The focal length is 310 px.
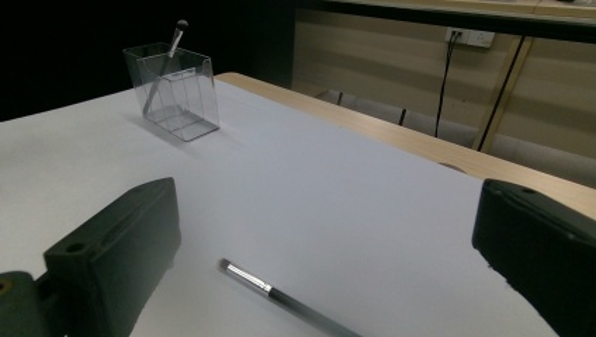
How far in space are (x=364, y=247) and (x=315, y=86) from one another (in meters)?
1.659

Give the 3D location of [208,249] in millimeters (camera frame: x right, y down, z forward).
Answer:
(-76, 70, 262)

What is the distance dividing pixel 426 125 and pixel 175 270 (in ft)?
6.003

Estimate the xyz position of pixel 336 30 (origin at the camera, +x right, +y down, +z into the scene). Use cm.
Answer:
(20.3, -71.5, 157.8)

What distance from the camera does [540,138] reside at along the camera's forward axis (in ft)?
4.104

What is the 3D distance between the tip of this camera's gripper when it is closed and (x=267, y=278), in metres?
0.154

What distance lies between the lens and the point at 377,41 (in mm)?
1475

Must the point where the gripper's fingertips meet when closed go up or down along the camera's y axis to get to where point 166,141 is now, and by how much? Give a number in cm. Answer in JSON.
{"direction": "up", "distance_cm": 4.3}

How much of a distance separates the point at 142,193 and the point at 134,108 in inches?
19.25

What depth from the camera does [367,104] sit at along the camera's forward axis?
6.941 feet

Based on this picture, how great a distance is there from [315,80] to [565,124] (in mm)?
1181

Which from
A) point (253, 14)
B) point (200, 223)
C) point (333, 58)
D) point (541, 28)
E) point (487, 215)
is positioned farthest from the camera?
point (333, 58)

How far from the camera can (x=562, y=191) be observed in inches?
14.10

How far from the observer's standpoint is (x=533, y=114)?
123.0 centimetres

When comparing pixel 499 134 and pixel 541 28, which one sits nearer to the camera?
pixel 541 28

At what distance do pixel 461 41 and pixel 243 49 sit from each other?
2.862 ft

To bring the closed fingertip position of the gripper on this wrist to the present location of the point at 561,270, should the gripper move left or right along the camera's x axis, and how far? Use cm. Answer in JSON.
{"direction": "right", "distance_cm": 4.6}

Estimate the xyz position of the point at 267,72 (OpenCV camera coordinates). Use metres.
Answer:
(-0.125, -0.405, 1.289)

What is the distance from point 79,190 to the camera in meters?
0.326

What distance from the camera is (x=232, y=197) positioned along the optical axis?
31.9cm

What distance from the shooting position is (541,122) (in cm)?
122.5

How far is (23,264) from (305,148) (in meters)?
0.299

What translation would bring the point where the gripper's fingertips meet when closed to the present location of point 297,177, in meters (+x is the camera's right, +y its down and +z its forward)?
(-0.009, 0.004, 0.234)

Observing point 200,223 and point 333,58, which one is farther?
point 333,58

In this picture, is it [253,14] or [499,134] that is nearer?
[253,14]

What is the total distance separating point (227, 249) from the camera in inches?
10.33

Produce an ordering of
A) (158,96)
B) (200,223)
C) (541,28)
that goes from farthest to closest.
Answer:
(541,28) > (158,96) > (200,223)
